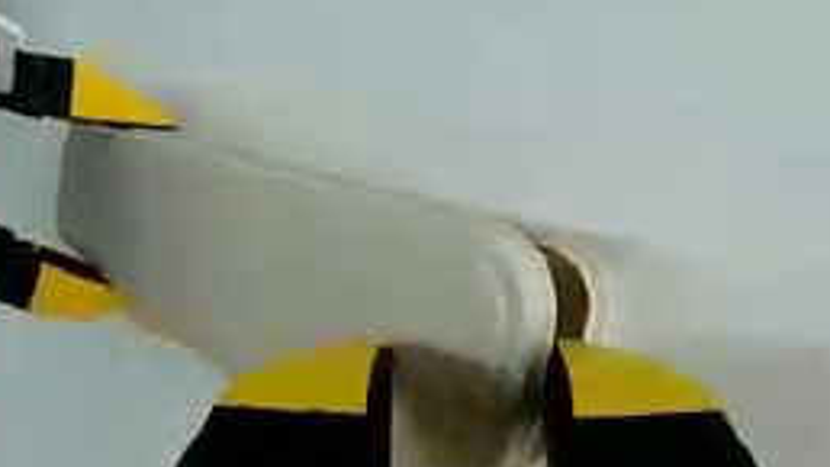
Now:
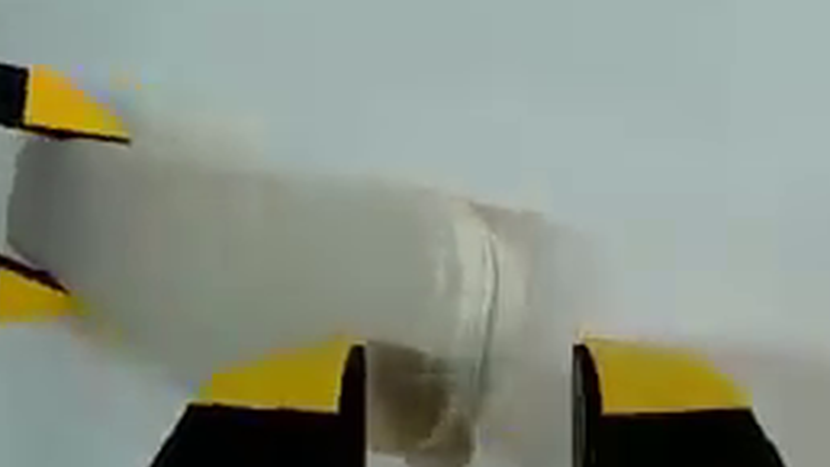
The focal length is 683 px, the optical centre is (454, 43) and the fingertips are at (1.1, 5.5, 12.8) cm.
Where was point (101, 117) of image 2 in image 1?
[149, 107]
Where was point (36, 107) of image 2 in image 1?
[83, 100]
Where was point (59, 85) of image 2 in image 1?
[106, 77]
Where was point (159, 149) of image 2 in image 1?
[211, 135]
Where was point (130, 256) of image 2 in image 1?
[183, 252]
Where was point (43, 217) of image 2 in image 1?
[91, 208]
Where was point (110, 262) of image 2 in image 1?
[162, 257]
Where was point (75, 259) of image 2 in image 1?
[124, 253]
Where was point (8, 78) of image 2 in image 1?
[53, 70]
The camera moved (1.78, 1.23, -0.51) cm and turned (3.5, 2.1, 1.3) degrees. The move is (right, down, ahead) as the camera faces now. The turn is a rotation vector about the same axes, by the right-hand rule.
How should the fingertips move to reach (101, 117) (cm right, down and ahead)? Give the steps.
Same point in image 1: (149, 107)
Lens distortion: too large to triangulate
Depth by eye: about 23.3 cm
Right of the camera: about -13.4 cm
Down from the camera: about 2.8 cm
Offset = (right, down, depth) - fingertips = (-13.4, 2.8, 23.3) - (1.1, 5.5, 12.8) = (-14.5, -2.7, 10.5) cm
Between the fingers? no
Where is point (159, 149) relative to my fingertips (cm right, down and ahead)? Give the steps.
Same point in image 1: (211, 135)
Lens distortion: too large to triangulate
Depth by eye: about 25.0 cm
Right of the camera: about -11.7 cm
Down from the camera: about 4.2 cm
Offset = (right, down, depth) - fingertips = (-11.7, 4.2, 25.0) - (1.1, 5.5, 12.8) = (-12.8, -1.3, 12.2) cm
Between the fingers? no
